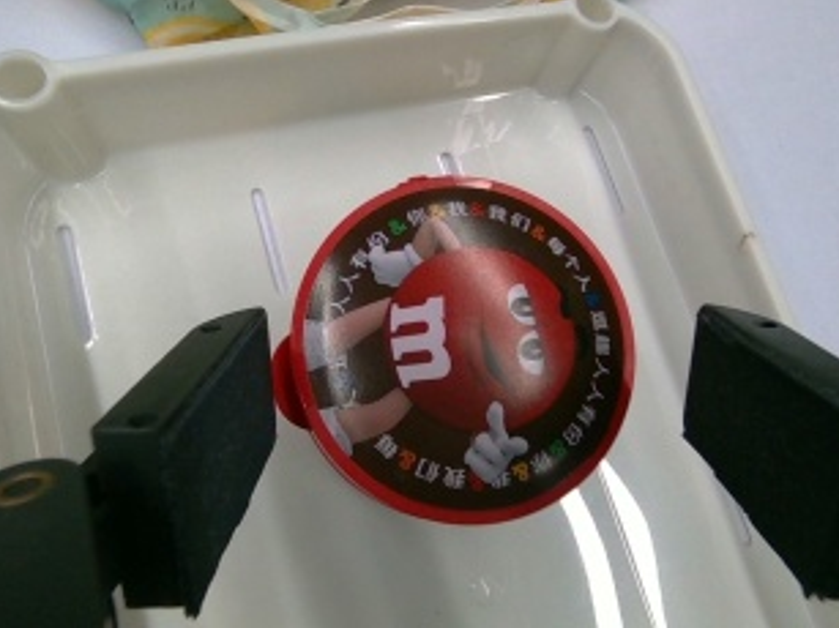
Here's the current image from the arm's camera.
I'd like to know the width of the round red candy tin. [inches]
2.5

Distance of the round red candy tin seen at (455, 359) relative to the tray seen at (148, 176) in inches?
5.0

